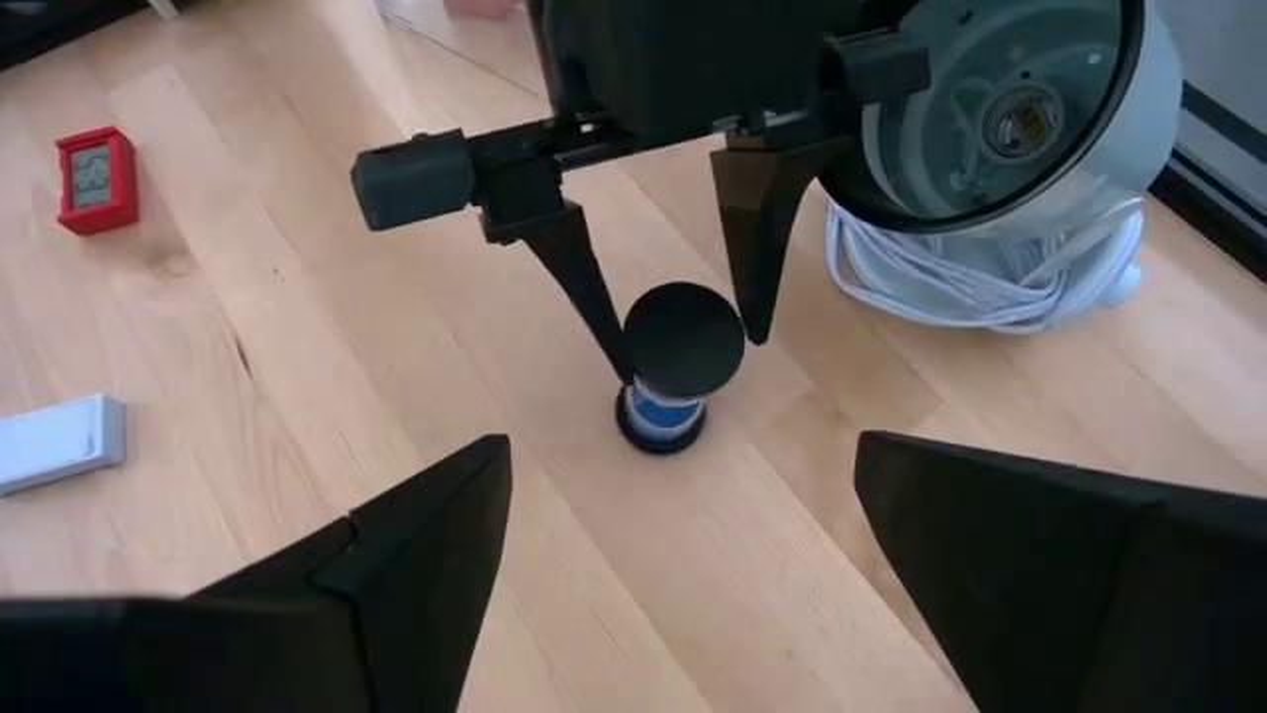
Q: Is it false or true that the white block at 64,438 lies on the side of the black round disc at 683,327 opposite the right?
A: true
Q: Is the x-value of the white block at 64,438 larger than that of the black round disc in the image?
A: no
